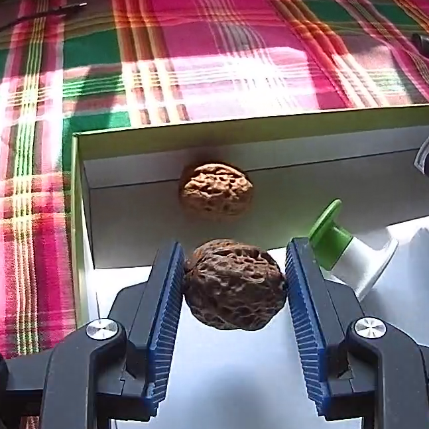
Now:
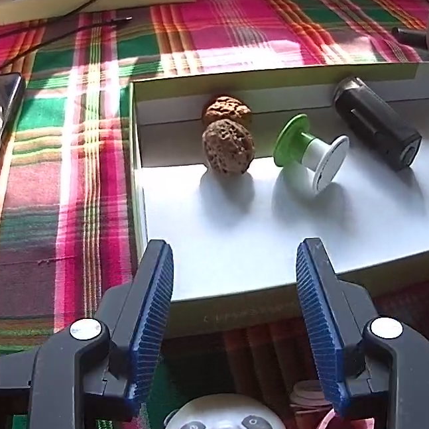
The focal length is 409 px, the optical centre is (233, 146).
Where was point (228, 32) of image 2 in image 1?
[212, 30]
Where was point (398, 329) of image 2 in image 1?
on the gripper
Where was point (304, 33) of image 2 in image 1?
[310, 36]
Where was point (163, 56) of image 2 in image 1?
[125, 65]
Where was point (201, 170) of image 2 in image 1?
hidden
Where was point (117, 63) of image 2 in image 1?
[63, 74]
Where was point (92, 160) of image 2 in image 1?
[24, 247]
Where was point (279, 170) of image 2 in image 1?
hidden
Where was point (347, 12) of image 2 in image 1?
[357, 7]
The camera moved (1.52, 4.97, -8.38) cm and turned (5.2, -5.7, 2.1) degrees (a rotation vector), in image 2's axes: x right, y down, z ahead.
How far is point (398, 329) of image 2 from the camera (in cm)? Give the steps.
In image 1: it moves with the camera, so can't triangulate
Estimated depth ≈ 7.5 cm
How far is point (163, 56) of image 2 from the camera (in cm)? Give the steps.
In image 1: (125, 65)
Lens distortion: too large to triangulate
Estimated depth ≈ 32.9 cm
